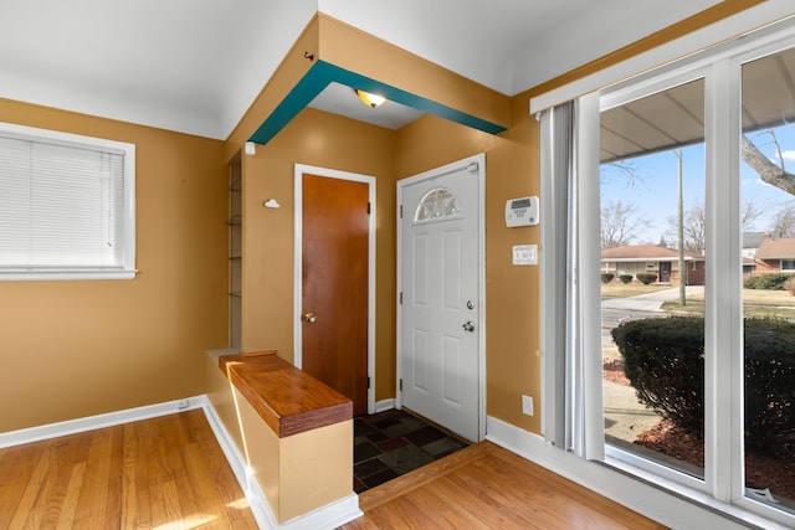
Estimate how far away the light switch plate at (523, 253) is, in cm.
246.3
